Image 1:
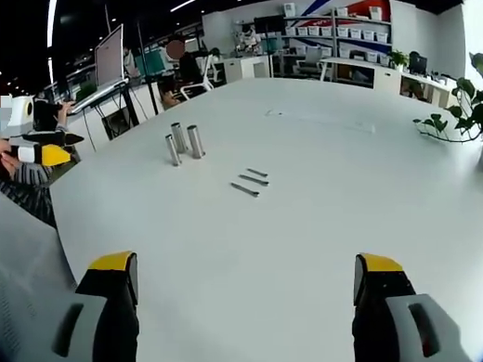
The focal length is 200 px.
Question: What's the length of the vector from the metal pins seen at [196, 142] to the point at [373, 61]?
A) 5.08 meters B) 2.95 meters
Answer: A)

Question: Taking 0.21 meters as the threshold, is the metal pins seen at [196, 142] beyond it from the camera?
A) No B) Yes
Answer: B)

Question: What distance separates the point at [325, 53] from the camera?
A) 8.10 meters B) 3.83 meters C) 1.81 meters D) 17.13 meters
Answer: B)

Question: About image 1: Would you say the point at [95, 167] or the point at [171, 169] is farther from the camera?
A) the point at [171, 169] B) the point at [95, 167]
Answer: B)

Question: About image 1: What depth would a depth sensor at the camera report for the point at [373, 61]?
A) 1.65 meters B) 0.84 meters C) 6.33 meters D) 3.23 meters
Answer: D)

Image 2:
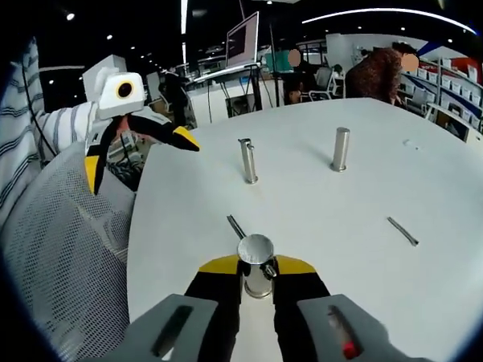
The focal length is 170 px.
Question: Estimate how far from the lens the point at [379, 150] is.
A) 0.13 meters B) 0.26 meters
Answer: B)

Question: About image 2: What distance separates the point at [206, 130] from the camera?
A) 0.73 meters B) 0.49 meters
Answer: B)

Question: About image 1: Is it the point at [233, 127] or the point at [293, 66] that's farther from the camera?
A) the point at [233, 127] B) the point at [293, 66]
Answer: B)

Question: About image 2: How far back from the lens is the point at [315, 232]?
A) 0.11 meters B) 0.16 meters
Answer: B)

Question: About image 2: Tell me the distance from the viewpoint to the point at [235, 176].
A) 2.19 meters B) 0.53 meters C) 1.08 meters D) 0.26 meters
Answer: D)

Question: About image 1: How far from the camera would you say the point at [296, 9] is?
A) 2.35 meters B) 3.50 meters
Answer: B)

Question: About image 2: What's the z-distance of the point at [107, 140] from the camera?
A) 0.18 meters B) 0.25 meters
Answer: A)

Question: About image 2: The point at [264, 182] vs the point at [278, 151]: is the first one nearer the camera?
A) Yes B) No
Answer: A)

